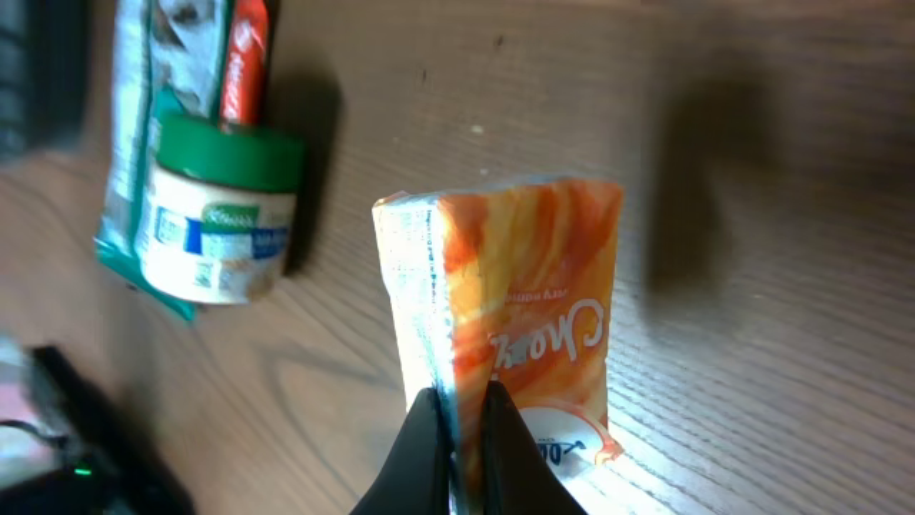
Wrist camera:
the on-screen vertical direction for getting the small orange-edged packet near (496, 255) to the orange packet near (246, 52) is up
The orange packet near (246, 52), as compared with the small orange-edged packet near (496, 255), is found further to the left in the image.
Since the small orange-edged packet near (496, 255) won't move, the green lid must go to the right in the image to meet it.
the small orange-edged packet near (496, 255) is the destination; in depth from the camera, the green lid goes closer
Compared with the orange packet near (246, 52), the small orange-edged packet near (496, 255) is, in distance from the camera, closer.
